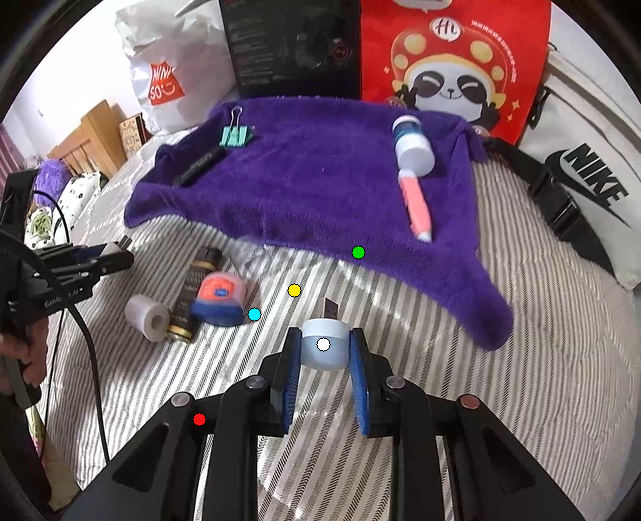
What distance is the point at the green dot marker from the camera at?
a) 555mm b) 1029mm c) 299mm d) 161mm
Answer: d)
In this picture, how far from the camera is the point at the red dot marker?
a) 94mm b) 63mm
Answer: b)
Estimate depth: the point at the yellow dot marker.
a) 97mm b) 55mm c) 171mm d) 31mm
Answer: c)
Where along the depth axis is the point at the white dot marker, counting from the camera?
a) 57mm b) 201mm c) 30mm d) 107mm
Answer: d)
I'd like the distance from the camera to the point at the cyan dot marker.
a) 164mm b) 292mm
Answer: a)
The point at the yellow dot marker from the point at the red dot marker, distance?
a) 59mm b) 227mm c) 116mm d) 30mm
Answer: c)
